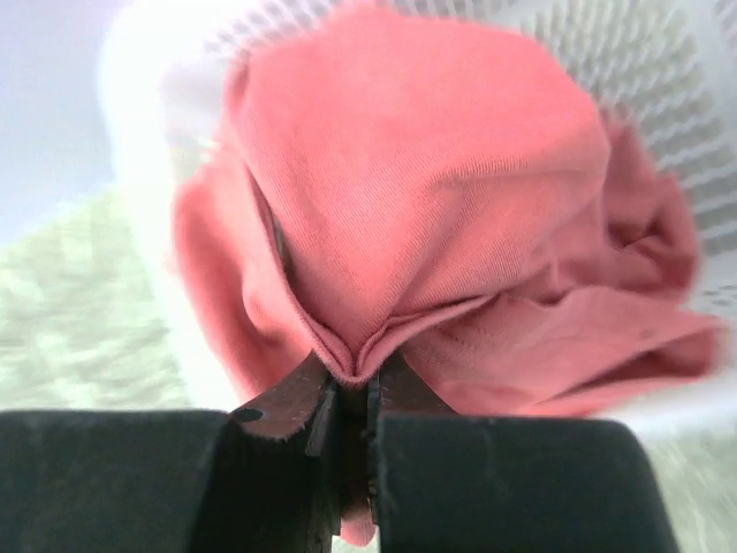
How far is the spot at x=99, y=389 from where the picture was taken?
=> 38.3 cm
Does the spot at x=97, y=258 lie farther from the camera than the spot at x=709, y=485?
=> yes
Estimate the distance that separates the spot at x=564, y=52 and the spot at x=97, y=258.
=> 37.8 cm
